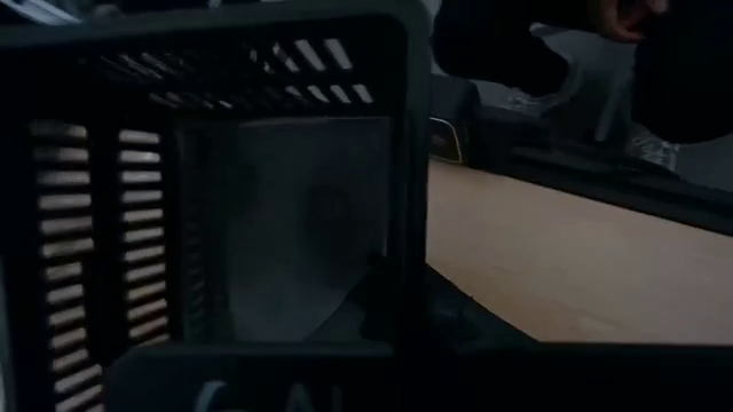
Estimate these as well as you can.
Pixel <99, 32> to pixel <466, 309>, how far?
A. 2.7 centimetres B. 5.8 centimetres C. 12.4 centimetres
C.
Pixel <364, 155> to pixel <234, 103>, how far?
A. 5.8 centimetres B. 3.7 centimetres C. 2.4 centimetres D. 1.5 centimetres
A.
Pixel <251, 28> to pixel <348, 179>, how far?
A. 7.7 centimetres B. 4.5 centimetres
A.
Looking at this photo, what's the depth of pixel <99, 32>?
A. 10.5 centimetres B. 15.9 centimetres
A.
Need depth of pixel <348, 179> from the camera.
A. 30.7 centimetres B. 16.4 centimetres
B.
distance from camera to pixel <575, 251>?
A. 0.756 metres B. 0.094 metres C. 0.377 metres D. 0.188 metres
D.
